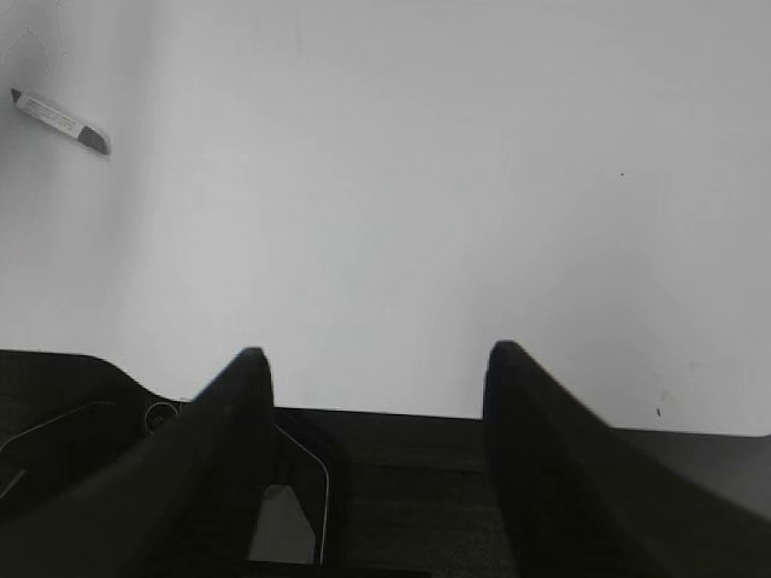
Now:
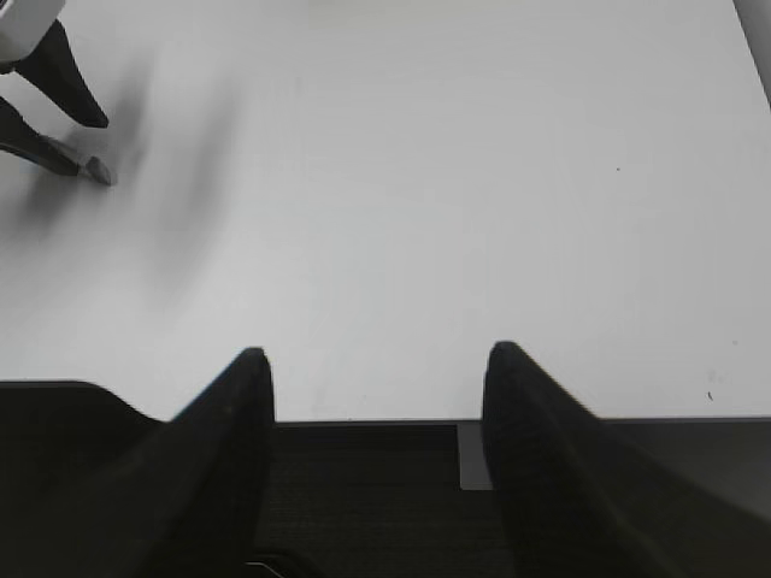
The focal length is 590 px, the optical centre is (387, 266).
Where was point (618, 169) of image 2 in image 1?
[623, 172]
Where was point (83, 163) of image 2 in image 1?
[77, 132]
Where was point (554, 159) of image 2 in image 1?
[560, 156]
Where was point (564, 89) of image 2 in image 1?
[584, 72]
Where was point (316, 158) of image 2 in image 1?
[315, 136]
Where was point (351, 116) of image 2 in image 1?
[354, 87]
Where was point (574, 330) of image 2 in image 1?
[548, 340]
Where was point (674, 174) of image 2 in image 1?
[677, 182]
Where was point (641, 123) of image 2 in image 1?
[657, 120]
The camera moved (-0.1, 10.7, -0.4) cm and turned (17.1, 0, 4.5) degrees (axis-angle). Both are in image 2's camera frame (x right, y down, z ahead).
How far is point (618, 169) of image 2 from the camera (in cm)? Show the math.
In image 1: (623, 172)
Lens distortion: small
Without the rotation = (623, 172) rotated by (-17.1, 0, -4.5) degrees = (620, 331)
Disparity in y = 331 − 169 = 162 px
Pixels from centre = 331 − 266 = 65 px
Depth = (focal length × move down − pixels from centre × move ahead) ÷ disparity = (590 × 10.7 − 65 × (-0.4)) ÷ 162 = (6313 − (-26)) ÷ 162 = 6339 ÷ 162 = 39.1 cm
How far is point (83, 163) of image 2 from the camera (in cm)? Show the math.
In image 1: (77, 132)
Lens distortion: small
Without the rotation = (77, 132) rotated by (-17.1, 0, -4.5) degrees = (79, 334)
Disparity in y = 334 − 163 = 171 px
Pixels from centre = 334 − 266 = 68 px
Depth = (focal length × move down − pixels from centre × move ahead) ÷ disparity = (590 × 10.7 − 68 × (-0.4)) ÷ 171 = (6313 − (-27.2)) ÷ 171 = 6340.2 ÷ 171 = 37.1 cm
